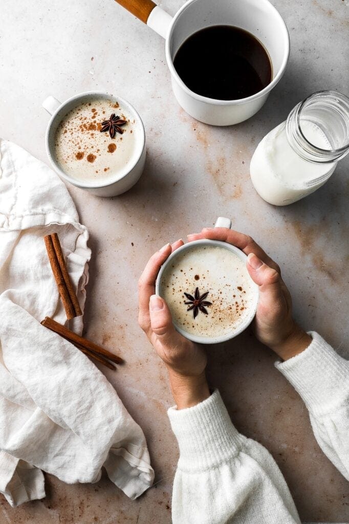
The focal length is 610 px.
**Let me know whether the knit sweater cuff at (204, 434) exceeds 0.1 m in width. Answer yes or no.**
no

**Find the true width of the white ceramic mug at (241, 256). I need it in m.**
0.081 m

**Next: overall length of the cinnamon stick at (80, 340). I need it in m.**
0.087 m

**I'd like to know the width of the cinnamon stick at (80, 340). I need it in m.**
0.010 m

